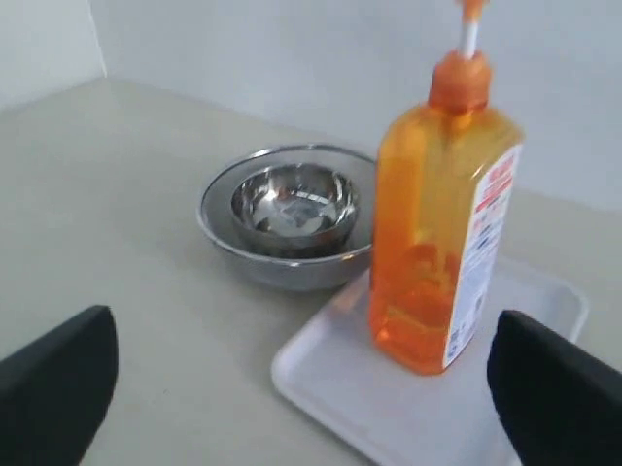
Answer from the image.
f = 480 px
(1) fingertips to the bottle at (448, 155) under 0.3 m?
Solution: yes
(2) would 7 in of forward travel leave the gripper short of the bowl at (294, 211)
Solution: yes
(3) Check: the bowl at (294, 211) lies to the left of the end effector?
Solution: yes
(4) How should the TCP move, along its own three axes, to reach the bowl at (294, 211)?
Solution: left 0.012 m, down 0.116 m and forward 0.405 m
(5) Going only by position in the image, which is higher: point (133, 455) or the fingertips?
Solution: the fingertips
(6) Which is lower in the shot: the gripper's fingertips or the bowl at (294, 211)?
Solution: the gripper's fingertips
